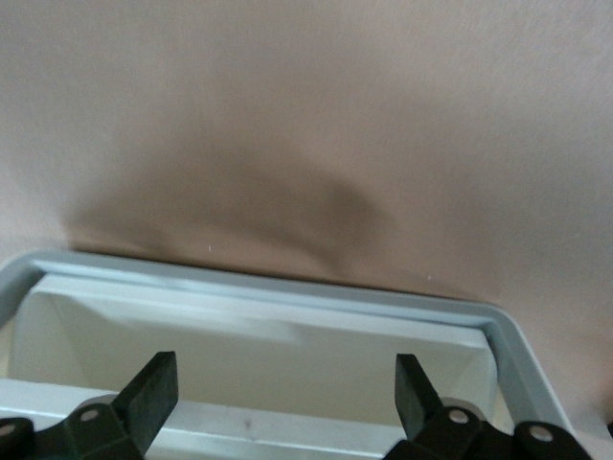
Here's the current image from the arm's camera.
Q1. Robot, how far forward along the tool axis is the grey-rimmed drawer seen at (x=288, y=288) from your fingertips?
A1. ~46 millimetres

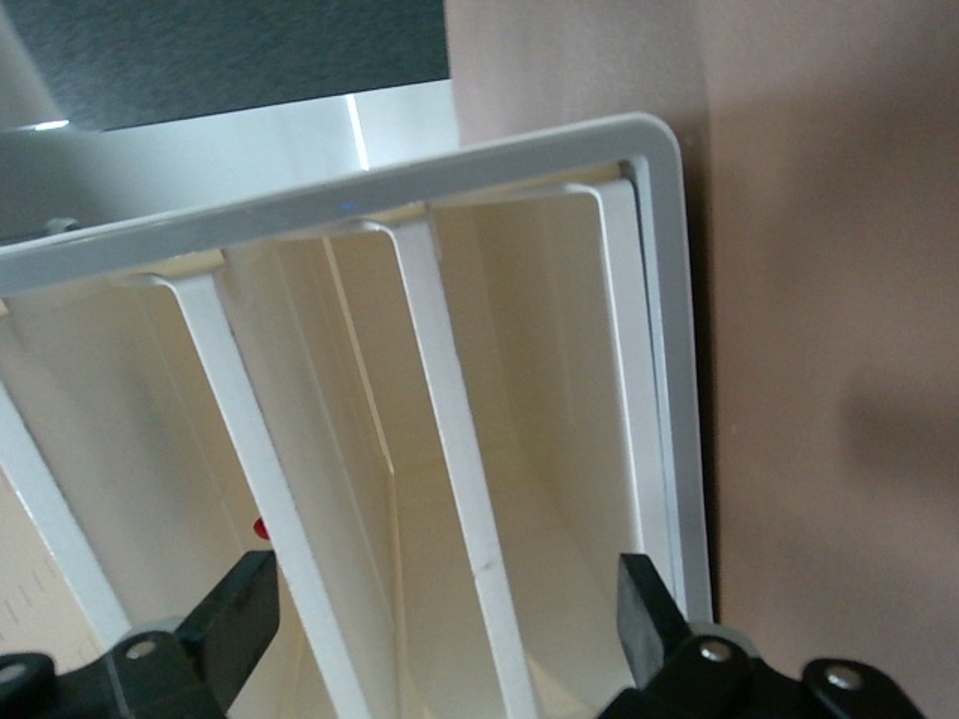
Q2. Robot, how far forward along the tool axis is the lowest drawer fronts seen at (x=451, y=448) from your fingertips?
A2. ~42 millimetres

